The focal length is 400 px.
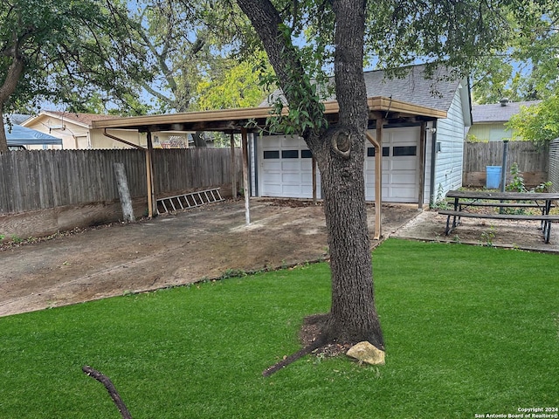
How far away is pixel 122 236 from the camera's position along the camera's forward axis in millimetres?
8094

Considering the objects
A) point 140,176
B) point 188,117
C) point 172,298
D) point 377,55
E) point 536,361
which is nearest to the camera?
point 536,361

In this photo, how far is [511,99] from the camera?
3055 cm

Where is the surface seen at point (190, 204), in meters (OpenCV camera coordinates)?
(-2.69, -0.15, 12.03)

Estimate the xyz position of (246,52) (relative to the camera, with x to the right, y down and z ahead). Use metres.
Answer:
(-0.44, -2.11, 5.34)

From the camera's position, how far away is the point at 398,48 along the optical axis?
18.6 feet

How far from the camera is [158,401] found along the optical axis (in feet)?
8.26

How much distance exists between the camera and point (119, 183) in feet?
31.9

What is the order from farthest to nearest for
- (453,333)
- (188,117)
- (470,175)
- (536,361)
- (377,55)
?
(470,175)
(188,117)
(377,55)
(453,333)
(536,361)

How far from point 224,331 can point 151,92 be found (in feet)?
46.7

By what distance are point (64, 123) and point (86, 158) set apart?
13.3 m

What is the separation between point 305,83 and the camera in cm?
278

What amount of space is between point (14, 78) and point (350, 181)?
831 cm

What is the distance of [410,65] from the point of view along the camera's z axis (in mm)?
5863

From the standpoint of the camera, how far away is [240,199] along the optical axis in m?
13.4

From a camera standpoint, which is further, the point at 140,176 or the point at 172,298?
the point at 140,176

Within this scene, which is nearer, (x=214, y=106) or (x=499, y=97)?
(x=214, y=106)

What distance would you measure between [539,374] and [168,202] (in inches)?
401

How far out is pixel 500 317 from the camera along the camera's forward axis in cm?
351

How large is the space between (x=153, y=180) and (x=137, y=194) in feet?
1.86

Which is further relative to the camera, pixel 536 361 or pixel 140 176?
pixel 140 176

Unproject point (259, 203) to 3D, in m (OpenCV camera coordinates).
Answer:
(-0.60, -0.17, 12.16)

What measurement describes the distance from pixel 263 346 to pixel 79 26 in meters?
8.11
